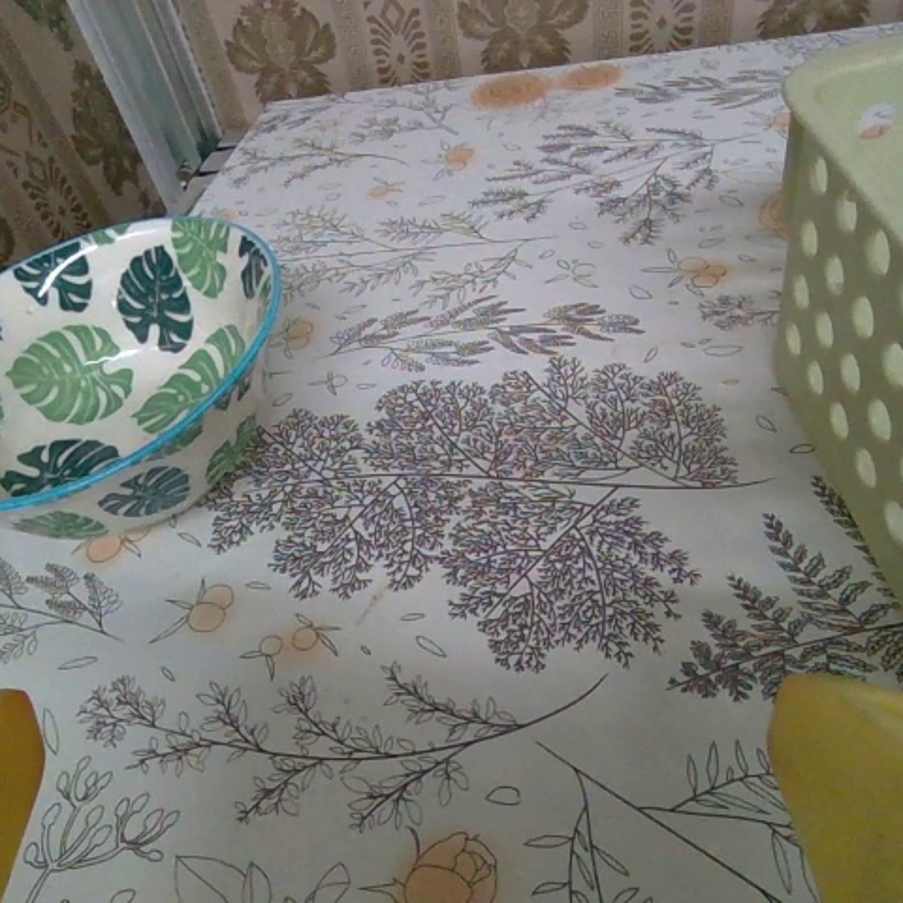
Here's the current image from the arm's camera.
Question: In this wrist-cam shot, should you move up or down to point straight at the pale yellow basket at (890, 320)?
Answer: up

